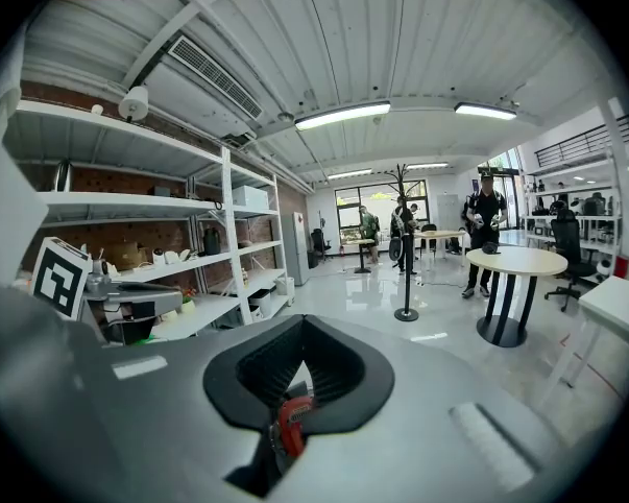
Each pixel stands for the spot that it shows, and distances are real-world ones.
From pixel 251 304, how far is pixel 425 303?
83.32 inches

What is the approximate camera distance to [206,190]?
1.55 meters

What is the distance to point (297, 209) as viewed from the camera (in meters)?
4.68

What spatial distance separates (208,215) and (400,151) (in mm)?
4001

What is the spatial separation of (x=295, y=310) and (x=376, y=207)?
4008mm

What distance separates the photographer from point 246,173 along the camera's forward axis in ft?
4.67

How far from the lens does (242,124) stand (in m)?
1.43

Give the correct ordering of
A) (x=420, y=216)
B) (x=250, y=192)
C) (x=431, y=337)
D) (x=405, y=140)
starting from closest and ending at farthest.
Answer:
(x=431, y=337), (x=250, y=192), (x=405, y=140), (x=420, y=216)

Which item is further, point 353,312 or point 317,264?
point 317,264

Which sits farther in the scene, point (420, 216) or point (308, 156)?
point (420, 216)

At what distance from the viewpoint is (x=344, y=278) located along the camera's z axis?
323.4 centimetres

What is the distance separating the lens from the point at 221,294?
1.32m

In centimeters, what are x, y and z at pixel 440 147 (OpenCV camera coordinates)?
(301.3, -240.0, 272.7)

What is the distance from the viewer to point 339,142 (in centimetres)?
271.6

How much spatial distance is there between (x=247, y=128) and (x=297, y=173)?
2.35 m

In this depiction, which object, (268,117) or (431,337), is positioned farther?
(268,117)

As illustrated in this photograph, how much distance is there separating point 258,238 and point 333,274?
185.9 centimetres

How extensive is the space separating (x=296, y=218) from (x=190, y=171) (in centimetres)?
198.6

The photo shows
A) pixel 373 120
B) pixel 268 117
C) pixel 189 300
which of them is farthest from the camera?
pixel 373 120

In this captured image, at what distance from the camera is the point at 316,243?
524.3cm

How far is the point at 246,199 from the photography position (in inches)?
58.88

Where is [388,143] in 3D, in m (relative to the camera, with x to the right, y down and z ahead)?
(1.591, -2.262, 2.760)

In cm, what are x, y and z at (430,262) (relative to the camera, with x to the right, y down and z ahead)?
(276.6, 28.3, 331.8)
